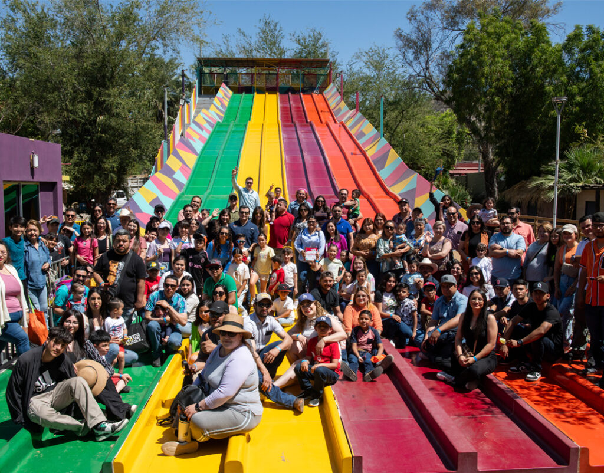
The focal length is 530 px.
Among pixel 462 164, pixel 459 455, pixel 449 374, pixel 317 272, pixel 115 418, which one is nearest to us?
pixel 459 455

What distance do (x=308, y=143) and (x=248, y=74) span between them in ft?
34.0

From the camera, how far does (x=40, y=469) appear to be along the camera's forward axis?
4.57 m

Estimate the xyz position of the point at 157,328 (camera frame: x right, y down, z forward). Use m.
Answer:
(-1.77, 1.13, 6.55)

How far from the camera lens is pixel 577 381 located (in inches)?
223

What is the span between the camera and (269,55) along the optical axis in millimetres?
47344

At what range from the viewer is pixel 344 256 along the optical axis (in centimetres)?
857

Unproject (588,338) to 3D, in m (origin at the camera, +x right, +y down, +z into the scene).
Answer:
(3.94, 1.40, 7.33)

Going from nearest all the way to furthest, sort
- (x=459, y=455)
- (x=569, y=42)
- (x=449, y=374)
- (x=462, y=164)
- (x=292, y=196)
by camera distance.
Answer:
1. (x=459, y=455)
2. (x=449, y=374)
3. (x=292, y=196)
4. (x=569, y=42)
5. (x=462, y=164)

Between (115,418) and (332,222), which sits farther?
(332,222)

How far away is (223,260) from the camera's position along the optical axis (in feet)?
27.0

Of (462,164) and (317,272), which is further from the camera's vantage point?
(462,164)

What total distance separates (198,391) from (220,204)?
9608mm

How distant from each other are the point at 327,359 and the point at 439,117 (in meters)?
42.5

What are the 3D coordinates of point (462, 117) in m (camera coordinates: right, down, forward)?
(7.41, -5.53, 24.69)

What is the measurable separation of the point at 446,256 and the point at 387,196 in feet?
22.6

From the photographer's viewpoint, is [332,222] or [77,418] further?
[332,222]

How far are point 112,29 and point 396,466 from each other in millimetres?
24639

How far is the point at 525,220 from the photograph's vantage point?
14.8 metres

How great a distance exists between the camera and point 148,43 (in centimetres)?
3225

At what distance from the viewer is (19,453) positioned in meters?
4.68

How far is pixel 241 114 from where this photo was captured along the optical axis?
23.6 meters

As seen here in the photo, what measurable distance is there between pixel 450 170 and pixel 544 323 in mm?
34282
